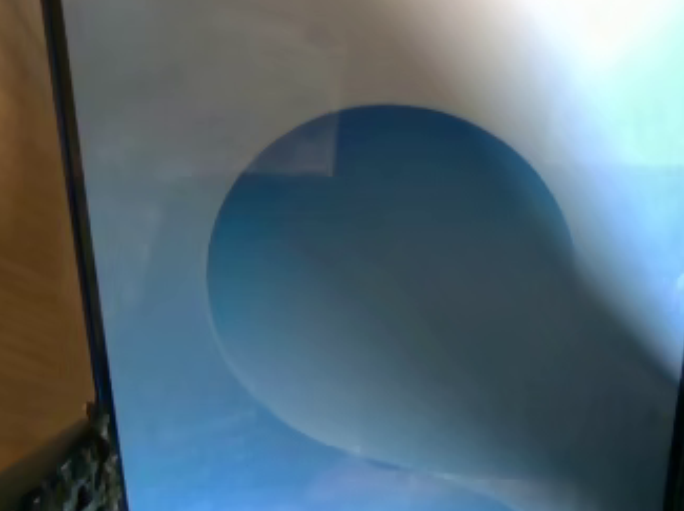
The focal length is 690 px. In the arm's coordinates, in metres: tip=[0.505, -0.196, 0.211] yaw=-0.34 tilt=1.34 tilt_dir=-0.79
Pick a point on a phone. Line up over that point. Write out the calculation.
Phone: pixel (396, 41)
Going straight down, the gripper lands at: (391, 461)
Error right in the picture: about 0.027 m
Error up in the picture: about 0.050 m
Picture right, in the arm's axes = (cos(yaw), sin(yaw)) = (cos(-0.34), sin(-0.34)) = (0.943, -0.333)
Picture up, in the arm's axes = (-sin(yaw), cos(yaw)) = (0.333, 0.943)
Move = error right * picture right + error up * picture up = 0.027 * (0.943, -0.333) + 0.050 * (0.333, 0.943) = (0.042, 0.038) m
New position = tip + move = (0.505, -0.196) + (0.042, 0.038) = (0.547, -0.158) m
Distance to move = sqrt(0.042^2 + 0.038^2) = 0.057 m
Already lined up (within 0.02 m)? 0.057 >= 0.02, so no
